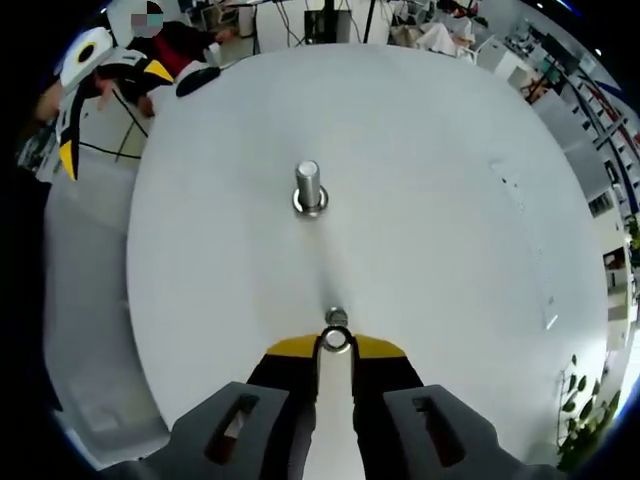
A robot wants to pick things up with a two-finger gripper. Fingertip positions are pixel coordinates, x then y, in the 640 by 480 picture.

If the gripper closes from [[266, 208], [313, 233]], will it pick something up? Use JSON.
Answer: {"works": false, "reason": "misses"}

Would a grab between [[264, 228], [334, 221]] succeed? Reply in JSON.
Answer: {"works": false, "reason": "misses"}

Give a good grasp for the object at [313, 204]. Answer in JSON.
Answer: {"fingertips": [[286, 190], [332, 185]]}

